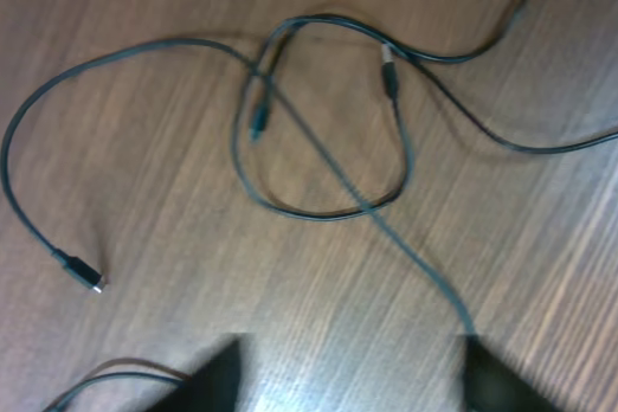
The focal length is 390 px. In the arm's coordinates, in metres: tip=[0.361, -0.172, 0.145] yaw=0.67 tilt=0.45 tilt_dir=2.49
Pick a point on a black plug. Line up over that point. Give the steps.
Black plug: pixel (76, 266)
Where the gripper would land: (388, 268)
Offset right in the picture ≈ -0.214 m
Offset up in the picture ≈ -0.003 m
Picture right, in the arm's axes = (cos(yaw), sin(yaw)) = (cos(0.67), sin(0.67)) = (0.784, 0.621)
Picture up, in the arm's axes = (-sin(yaw), cos(yaw)) = (-0.621, 0.784)
Move = offset right · picture right + offset up · picture up = -0.214 · (0.784, 0.621) + (-0.003) · (-0.621, 0.784) = (-0.166, -0.135) m
Target = tip + move = (0.361, -0.172) + (-0.166, -0.135) = (0.195, -0.307) m
Length of the move = √((-0.166)² + (-0.135)²) = 0.214 m
Lined up already (within 0.02 m)? 0.214 ≥ 0.02, so no
